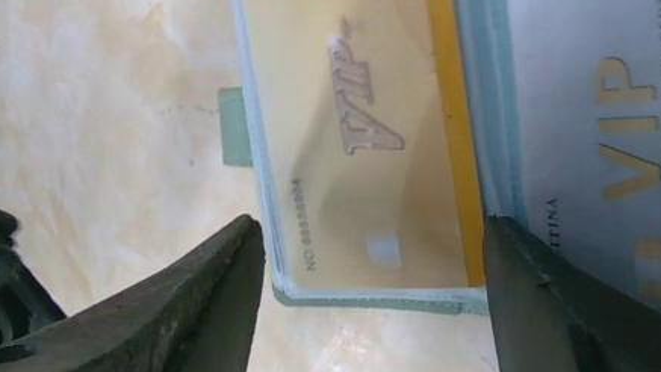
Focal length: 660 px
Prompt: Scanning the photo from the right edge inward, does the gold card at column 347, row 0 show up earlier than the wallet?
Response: no

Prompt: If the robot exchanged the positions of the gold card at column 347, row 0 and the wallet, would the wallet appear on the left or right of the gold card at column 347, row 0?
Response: left

